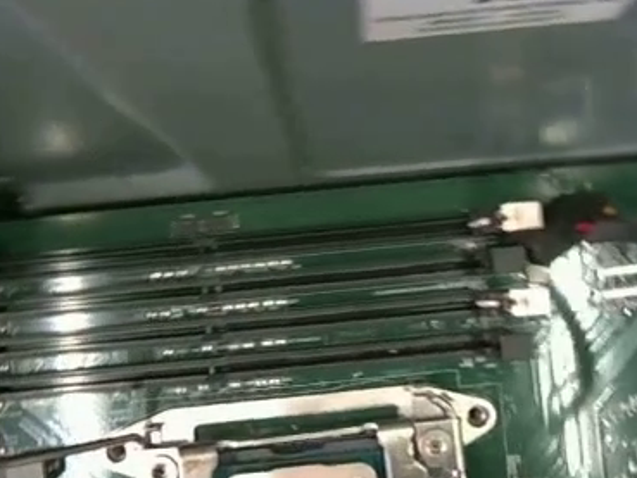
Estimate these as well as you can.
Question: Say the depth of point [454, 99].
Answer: roughly 0.112 m

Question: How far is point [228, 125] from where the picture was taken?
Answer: roughly 0.117 m

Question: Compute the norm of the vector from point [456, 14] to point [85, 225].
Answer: roughly 0.130 m

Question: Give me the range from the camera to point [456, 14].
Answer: roughly 0.076 m

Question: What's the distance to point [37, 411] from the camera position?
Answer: roughly 0.177 m

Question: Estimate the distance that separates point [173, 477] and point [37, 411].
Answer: roughly 0.040 m

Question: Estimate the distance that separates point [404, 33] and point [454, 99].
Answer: roughly 0.033 m

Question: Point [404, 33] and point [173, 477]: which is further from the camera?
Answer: point [173, 477]

